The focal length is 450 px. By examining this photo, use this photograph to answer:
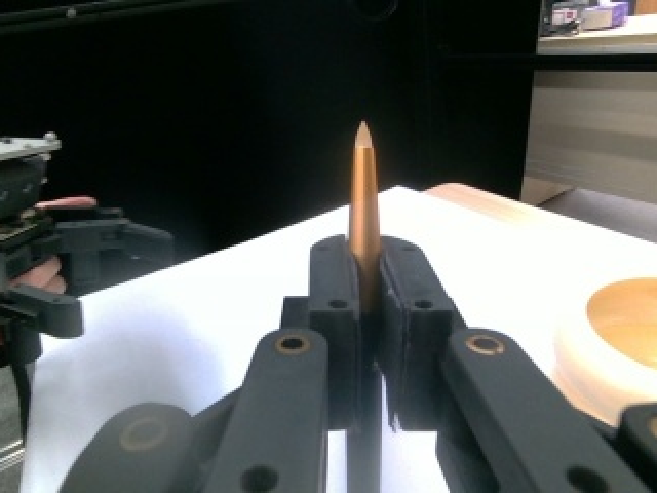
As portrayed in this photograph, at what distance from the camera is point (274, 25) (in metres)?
1.189

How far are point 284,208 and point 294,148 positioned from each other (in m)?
0.178

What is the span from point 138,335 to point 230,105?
0.895 m

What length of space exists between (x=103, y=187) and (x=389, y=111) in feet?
2.845

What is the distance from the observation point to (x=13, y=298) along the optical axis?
226 millimetres

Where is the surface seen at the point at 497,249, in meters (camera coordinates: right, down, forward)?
(0.177, 0.003, 0.468)

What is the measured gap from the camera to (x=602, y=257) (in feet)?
1.508

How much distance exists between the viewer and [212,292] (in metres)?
0.475

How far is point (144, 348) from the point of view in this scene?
0.404m

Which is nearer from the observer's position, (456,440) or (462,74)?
(456,440)

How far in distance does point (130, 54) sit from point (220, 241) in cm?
51.9

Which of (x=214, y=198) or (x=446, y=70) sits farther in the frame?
(x=446, y=70)

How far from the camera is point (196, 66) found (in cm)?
112.1

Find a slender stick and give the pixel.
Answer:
(362, 202)

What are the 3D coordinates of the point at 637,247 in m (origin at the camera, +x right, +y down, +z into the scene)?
(0.326, 0.001, 0.470)

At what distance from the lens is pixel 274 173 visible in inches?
50.75

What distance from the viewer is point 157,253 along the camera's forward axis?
32.8 cm

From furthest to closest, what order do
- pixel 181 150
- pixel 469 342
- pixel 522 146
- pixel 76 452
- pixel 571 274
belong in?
1. pixel 522 146
2. pixel 181 150
3. pixel 571 274
4. pixel 76 452
5. pixel 469 342
